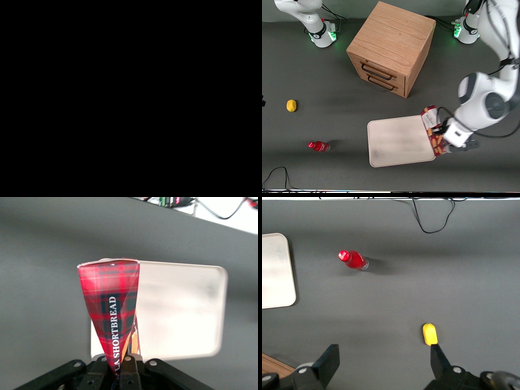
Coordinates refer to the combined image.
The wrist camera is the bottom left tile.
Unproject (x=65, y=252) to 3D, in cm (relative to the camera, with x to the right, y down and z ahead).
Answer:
(-14.0, -9.5, 33.9)

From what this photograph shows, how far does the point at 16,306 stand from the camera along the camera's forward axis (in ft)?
1.086

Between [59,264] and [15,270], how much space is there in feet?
0.289

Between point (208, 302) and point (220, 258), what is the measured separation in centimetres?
12.4

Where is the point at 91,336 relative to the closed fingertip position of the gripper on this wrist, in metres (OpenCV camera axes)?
(-0.079, 0.044, 0.208)

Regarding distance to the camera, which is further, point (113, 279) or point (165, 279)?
point (165, 279)

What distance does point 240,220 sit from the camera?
1.423 ft

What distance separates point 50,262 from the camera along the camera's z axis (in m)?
0.335

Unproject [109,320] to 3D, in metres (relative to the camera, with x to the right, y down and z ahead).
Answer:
(-0.013, 0.015, 0.095)

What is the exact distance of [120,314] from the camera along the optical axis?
0.314 feet

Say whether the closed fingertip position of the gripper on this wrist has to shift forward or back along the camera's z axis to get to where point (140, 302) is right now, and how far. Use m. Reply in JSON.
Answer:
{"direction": "forward", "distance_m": 0.221}

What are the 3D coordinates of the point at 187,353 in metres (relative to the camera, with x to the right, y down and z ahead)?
(0.158, 0.160, 0.431)

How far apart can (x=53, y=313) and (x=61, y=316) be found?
0.057 ft

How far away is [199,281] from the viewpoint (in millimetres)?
412

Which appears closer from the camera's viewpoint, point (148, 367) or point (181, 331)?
point (148, 367)

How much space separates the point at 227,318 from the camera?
1.460 feet

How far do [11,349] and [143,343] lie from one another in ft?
0.973

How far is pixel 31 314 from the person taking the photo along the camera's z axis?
339 millimetres

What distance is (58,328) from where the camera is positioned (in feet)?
1.160

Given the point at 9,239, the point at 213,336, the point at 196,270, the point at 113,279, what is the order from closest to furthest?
1. the point at 113,279
2. the point at 9,239
3. the point at 196,270
4. the point at 213,336

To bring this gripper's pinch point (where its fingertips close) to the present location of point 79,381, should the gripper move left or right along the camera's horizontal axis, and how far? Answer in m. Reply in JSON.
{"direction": "left", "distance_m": 0.022}

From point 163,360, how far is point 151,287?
0.652 ft

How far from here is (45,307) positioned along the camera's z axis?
343mm

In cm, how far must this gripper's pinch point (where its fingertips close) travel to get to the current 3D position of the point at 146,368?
6.2

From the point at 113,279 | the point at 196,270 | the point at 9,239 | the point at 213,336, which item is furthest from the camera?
the point at 213,336

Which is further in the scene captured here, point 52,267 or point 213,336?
point 213,336

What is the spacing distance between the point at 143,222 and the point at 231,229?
9.53 inches
